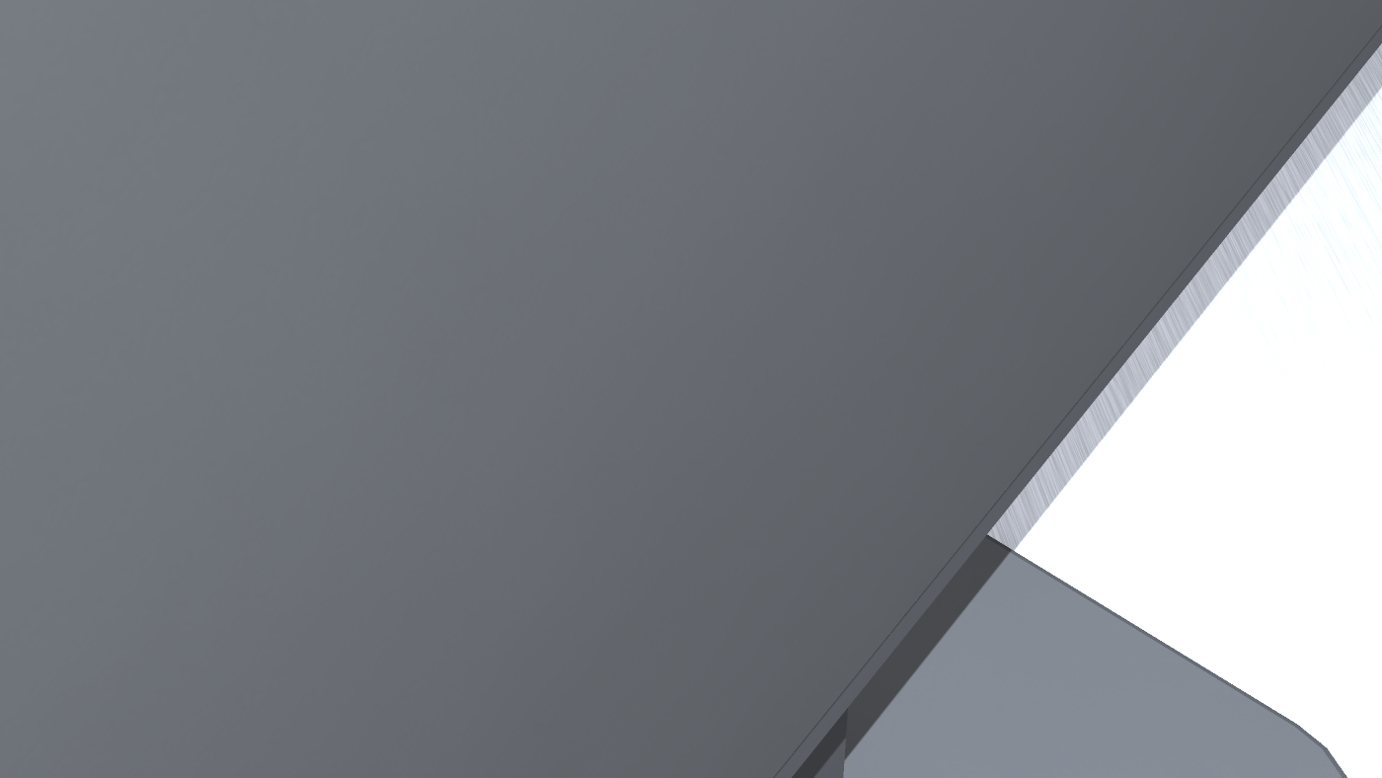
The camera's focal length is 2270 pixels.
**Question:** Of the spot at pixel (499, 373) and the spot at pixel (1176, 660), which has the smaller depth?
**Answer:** spot at pixel (499, 373)

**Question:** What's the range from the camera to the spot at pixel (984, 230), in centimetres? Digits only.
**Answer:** 32

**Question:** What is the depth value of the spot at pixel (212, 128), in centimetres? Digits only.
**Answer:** 16

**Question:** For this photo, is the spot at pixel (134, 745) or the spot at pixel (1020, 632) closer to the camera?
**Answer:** spot at pixel (134, 745)

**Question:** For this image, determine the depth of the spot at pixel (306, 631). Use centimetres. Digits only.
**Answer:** 21

